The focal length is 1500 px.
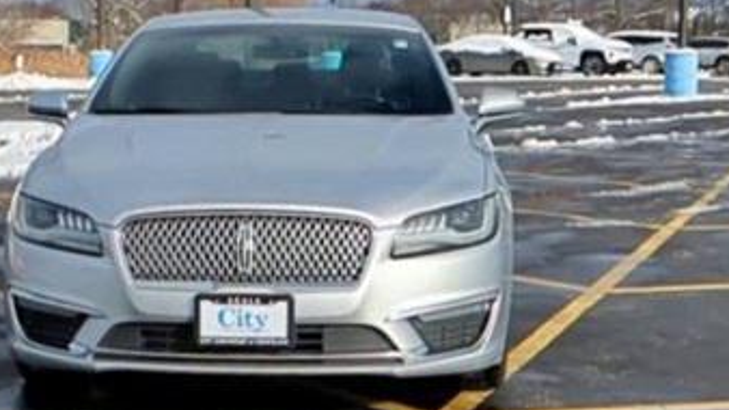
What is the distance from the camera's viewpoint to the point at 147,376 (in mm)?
5694

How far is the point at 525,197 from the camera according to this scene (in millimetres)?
13378

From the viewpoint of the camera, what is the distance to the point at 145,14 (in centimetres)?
7678

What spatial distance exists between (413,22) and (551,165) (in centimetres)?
920

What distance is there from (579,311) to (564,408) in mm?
2047

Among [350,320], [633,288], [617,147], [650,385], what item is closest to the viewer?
[350,320]

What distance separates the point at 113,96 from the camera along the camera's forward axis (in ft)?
21.9

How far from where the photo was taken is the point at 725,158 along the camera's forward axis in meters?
17.9

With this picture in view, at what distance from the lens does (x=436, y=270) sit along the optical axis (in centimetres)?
524

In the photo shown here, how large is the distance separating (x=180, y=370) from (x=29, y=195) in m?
0.95

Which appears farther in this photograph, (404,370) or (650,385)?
(650,385)

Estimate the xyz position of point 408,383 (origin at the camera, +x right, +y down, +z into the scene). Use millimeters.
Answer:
(179, 725, 6138)

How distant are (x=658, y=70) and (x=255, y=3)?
32349mm

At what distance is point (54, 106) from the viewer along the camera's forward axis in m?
6.92

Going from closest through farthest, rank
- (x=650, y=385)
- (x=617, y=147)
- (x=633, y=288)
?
(x=650, y=385) < (x=633, y=288) < (x=617, y=147)

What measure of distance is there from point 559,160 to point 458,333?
12.0 meters

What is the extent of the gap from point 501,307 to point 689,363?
153 cm

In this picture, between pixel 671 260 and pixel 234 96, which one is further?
pixel 671 260

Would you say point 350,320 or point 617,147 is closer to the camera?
point 350,320

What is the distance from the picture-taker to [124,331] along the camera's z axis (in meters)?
5.12

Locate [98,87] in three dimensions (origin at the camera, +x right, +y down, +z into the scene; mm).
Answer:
(-1221, -540, 6812)

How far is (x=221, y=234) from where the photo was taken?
5.10 m

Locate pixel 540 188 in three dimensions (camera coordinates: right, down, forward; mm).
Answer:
(1632, -151, 14131)
